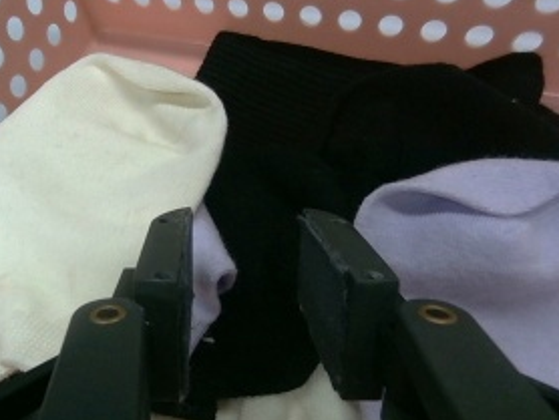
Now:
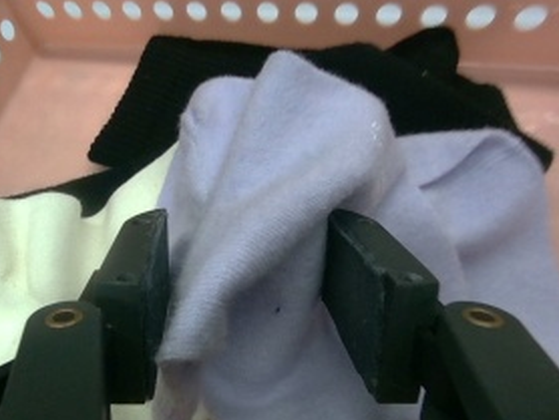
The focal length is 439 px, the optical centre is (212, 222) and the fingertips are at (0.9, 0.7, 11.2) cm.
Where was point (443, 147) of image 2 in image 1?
[542, 176]
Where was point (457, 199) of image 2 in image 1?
[547, 233]
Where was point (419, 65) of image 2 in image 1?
[505, 91]
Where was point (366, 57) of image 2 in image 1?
[456, 78]
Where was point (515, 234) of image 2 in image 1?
out of view
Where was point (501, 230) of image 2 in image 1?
out of view
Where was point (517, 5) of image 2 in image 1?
out of view
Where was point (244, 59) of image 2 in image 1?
[315, 65]
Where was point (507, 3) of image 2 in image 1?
out of view
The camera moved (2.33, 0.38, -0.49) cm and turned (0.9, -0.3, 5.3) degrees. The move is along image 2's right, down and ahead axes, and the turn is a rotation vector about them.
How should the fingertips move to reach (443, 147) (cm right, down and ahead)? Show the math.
Match in image 1: (542, 176)
Lens distortion: small
Without the rotation = (542, 176) rotated by (-0.9, 0.3, -5.3) degrees = (540, 152)
Shift in x = 540 − 443 = 97 px
Pixels from centre = 540 − 212 = 328 px
Depth = (focal length × move right − pixels from centre × move ahead) / shift = (439 × 2.33 − 328 × (-0.49)) / 97 = (1022.87 − (-160.72)) / 97 = 1183.59 / 97 = 12.2 cm
Right of the camera = (x − centre x) × depth / focal length = (443 − 212) × 12.2 / 439 = 6.4 cm
Down from the camera = (y − centre y) × depth / focal length = (147 − 222) × 12.2 / 439 = -2.1 cm
From the fingertips = (right, down, depth) − fingertips = (6.4, -2.1, 12.2) − (0.9, 0.7, 11.2) = (5.5, -2.8, 1.0) cm
Between the fingers? no
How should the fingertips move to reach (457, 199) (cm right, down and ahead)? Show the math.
Match in image 1: (547, 233)
Lens distortion: small
Without the rotation = (547, 233) rotated by (-0.9, 0.3, -5.3) degrees = (551, 209)
Shift in x = 551 − 457 = 94 px
Pixels from centre = 551 − 212 = 339 px
Depth = (focal length × move right − pixels from centre × move ahead) / shift = (439 × 2.33 − 339 × (-0.49)) / 94 = (1022.87 − (-166.11)) / 94 = 1188.98 / 94 = 12.6 cm
Right of the camera = (x − centre x) × depth / focal length = (457 − 212) × 12.6 / 439 = 7.0 cm
Down from the camera = (y − centre y) × depth / focal length = (199 − 222) × 12.6 / 439 = -0.7 cm
From the fingertips = (right, down, depth) − fingertips = (7.0, -0.7, 12.6) − (0.9, 0.7, 11.2) = (6.1, -1.4, 1.4) cm
Between the fingers? no
